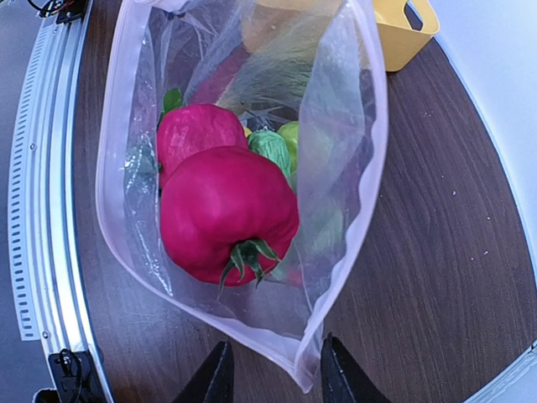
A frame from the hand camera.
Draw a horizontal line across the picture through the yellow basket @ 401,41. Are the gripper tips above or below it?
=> below
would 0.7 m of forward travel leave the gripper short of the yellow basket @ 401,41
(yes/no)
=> no
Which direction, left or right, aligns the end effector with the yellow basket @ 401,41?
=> right
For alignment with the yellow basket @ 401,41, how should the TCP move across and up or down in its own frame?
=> 0.181 m to the right; 0.160 m up
